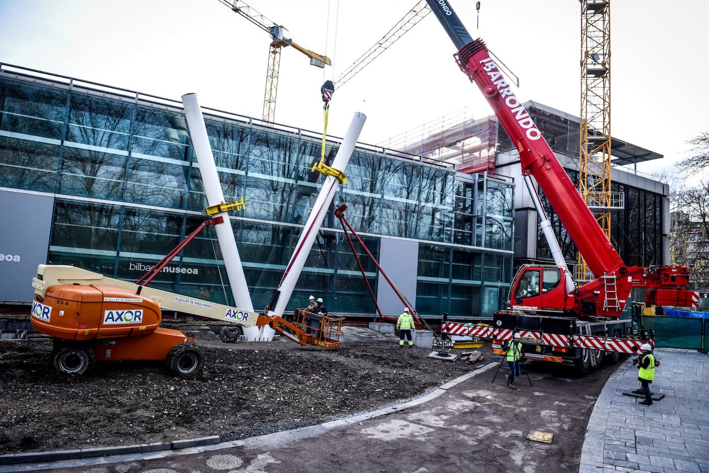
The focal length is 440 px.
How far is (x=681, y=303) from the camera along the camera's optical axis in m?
12.7

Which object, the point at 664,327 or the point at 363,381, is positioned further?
the point at 664,327

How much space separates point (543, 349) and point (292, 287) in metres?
8.50

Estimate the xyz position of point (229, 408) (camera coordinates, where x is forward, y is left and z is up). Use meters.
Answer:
(8.17, 2.33, -3.22)

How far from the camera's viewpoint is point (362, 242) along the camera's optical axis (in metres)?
21.4

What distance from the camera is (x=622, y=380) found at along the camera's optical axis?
12.1 m

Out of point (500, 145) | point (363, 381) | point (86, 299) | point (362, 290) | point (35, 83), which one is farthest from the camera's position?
point (500, 145)

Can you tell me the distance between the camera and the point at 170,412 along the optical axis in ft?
25.0

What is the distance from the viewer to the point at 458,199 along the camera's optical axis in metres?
26.9

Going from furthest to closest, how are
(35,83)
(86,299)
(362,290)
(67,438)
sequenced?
1. (362,290)
2. (35,83)
3. (86,299)
4. (67,438)

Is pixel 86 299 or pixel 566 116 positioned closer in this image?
pixel 86 299

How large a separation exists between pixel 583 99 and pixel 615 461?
37.2 meters

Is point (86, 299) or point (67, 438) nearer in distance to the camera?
point (67, 438)

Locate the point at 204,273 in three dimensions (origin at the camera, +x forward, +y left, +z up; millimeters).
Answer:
(19641, 6771, -1649)

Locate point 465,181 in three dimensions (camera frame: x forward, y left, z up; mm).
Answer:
(27312, -6928, 3424)

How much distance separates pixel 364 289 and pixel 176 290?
9.18 meters

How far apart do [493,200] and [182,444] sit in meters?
24.7

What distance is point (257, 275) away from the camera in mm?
20547

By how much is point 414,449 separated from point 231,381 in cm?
474

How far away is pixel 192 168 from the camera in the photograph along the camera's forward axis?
19734 mm

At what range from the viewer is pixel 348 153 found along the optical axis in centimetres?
1728

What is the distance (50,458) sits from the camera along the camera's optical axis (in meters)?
5.62

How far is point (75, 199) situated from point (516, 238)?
89.8 ft
